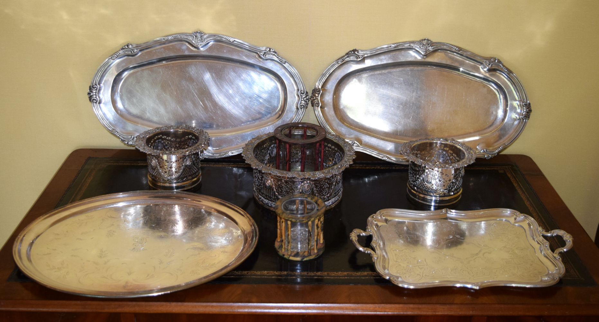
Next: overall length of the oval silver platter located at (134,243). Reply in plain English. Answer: 0.44 metres end to end.
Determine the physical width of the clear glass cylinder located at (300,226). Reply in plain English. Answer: Probably around 0.08 metres.
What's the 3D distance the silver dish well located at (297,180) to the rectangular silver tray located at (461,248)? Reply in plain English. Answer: Approximately 0.32 metres.
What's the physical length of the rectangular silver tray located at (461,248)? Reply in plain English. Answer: It comes to about 0.39 metres.
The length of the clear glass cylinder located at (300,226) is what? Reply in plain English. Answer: I make the clear glass cylinder located at (300,226) about 0.12 metres.
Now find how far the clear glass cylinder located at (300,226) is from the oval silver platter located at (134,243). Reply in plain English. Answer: It comes to 0.30 metres.
